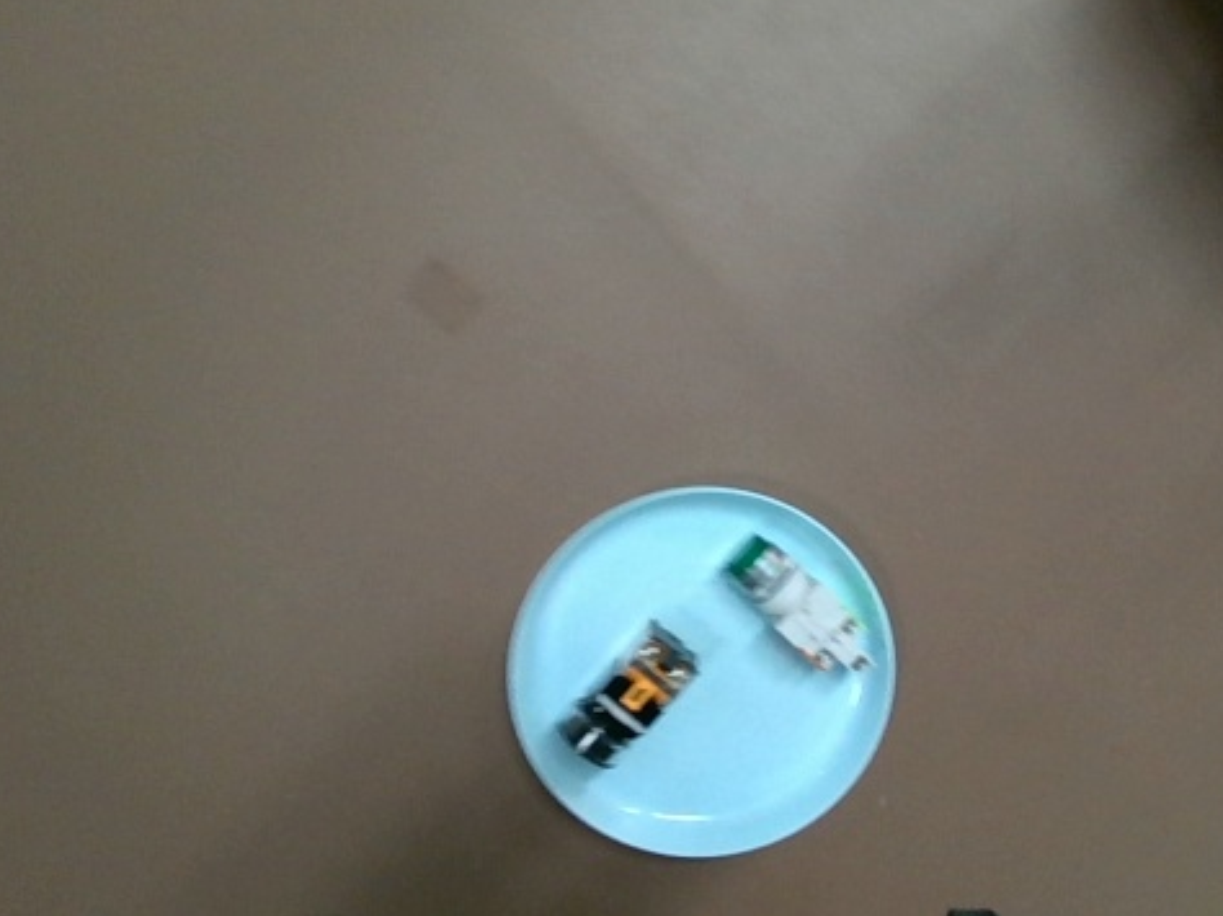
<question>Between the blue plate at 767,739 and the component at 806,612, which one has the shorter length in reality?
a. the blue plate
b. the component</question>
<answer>b</answer>
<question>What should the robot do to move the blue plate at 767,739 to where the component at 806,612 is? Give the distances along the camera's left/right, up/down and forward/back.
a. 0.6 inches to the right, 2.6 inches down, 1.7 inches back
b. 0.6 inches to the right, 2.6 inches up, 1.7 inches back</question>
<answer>b</answer>
